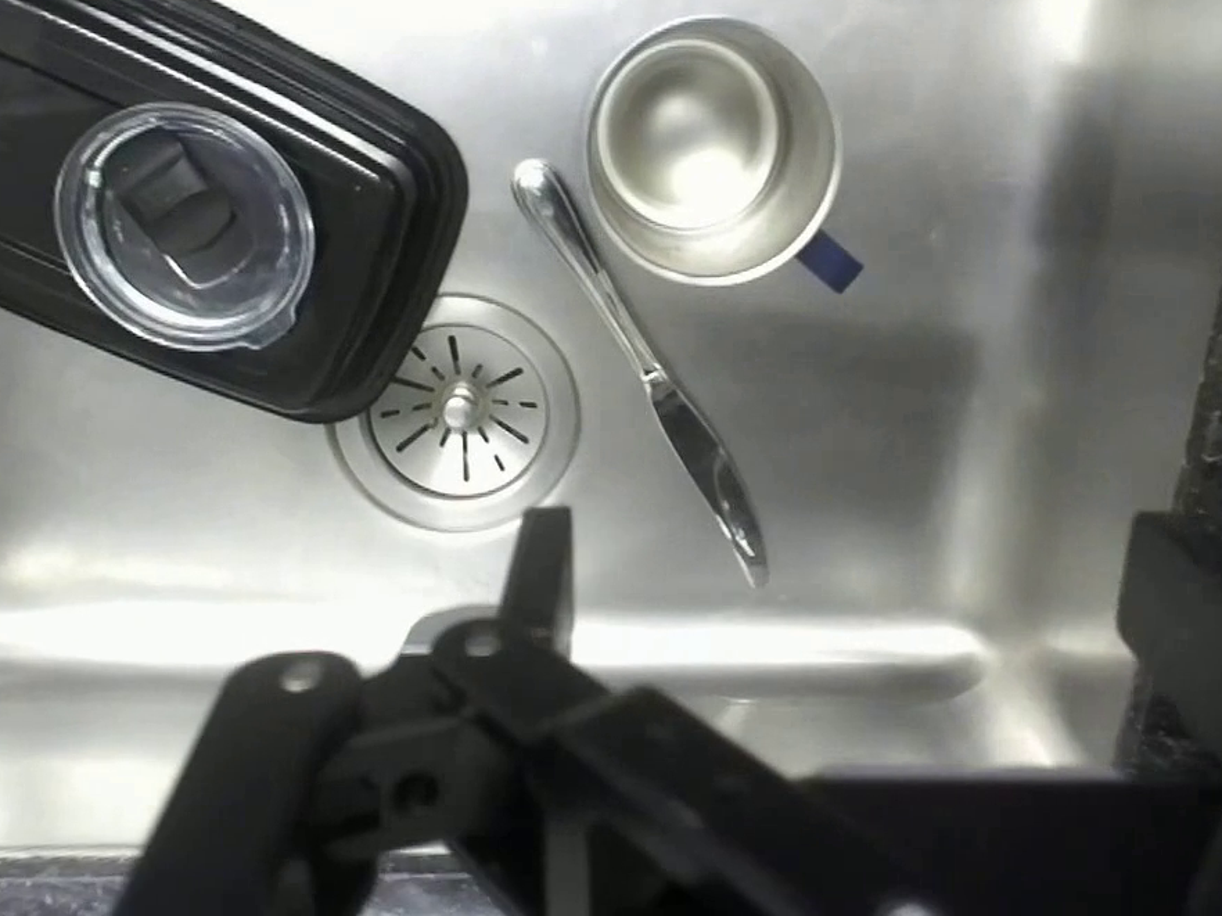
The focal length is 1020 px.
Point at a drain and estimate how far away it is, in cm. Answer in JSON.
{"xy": [453, 449], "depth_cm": 46.9}
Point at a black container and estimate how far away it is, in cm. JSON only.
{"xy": [47, 38], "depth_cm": 35.4}
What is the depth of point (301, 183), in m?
0.375
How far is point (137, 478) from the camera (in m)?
0.463
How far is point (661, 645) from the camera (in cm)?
50.0
